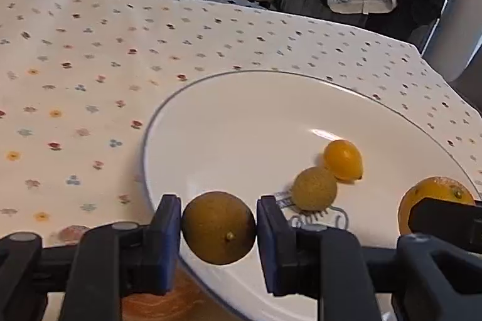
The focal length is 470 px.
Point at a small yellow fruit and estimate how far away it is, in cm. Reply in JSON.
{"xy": [342, 157], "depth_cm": 28.1}
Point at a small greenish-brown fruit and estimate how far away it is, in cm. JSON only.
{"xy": [217, 224], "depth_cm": 13.4}
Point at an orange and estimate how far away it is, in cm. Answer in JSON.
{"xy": [440, 187], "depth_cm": 19.0}
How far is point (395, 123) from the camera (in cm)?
30.9
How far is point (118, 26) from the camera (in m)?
0.392
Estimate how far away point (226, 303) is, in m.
0.163
